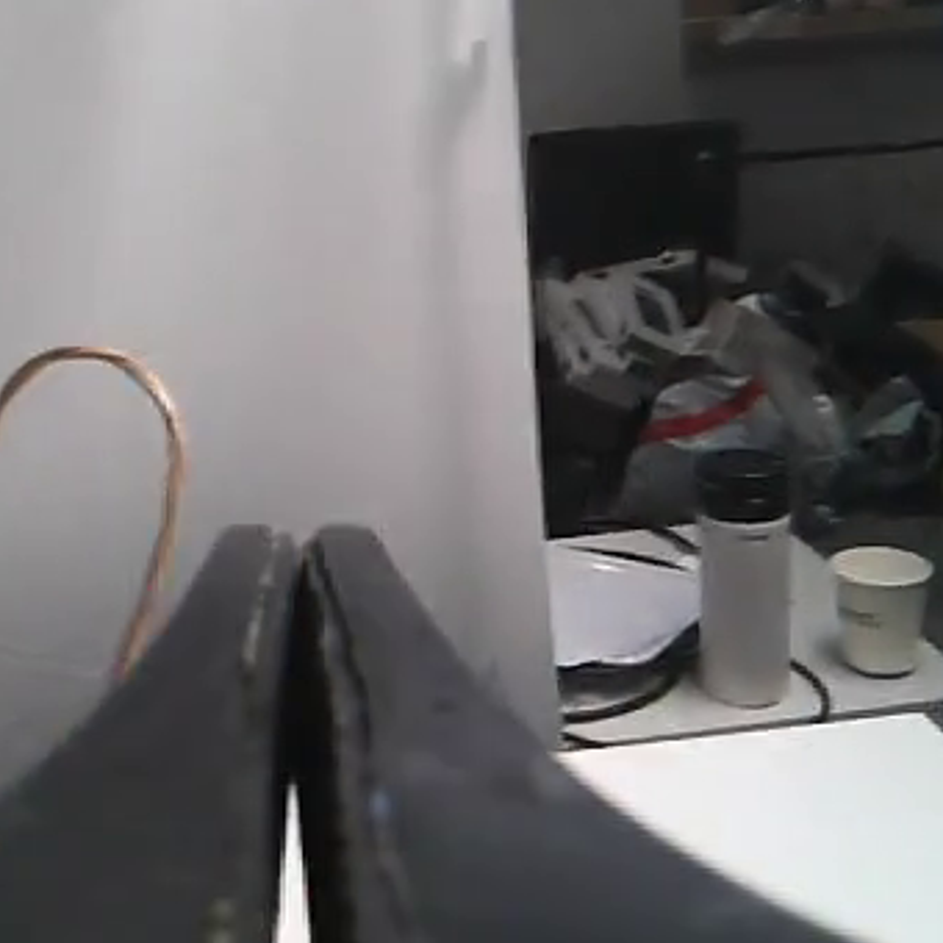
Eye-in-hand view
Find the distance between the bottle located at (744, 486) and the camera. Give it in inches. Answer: 39.8 inches
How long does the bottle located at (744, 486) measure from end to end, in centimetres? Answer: 19.2 centimetres
